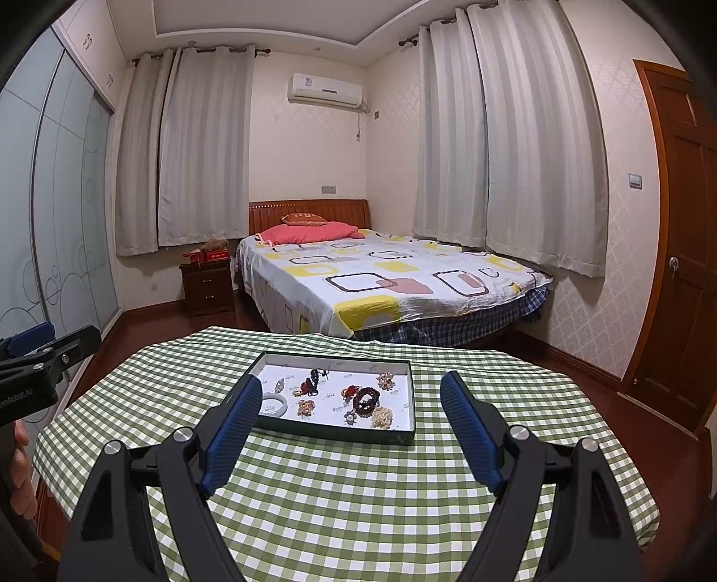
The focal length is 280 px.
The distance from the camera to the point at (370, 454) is 0.374 m.
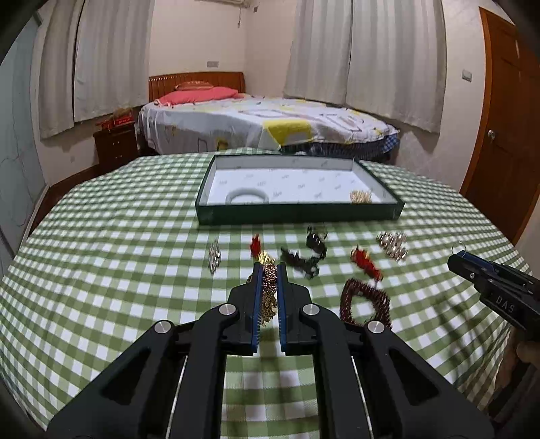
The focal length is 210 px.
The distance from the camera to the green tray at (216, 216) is 0.274 m.
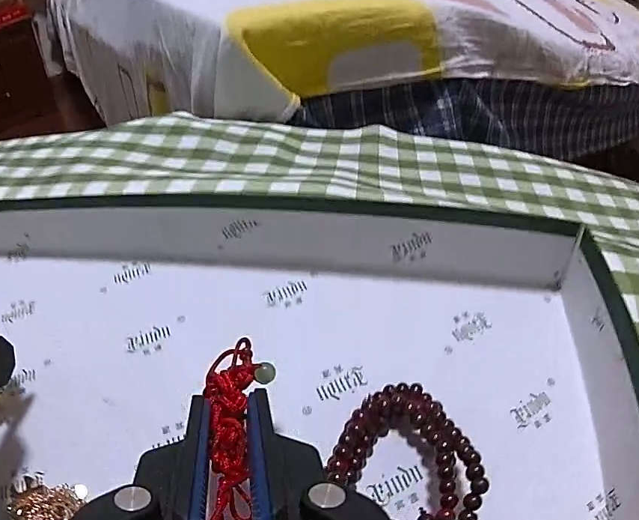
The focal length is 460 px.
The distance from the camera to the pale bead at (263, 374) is 0.130 m.
